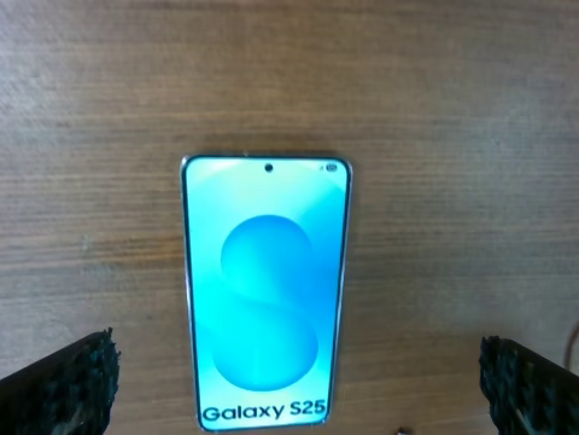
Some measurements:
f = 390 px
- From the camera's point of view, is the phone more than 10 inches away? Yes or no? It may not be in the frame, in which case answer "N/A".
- No.
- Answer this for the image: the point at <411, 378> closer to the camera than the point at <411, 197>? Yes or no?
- No.
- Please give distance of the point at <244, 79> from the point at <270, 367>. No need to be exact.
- ~5 inches
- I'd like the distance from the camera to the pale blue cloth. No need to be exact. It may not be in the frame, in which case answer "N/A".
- N/A
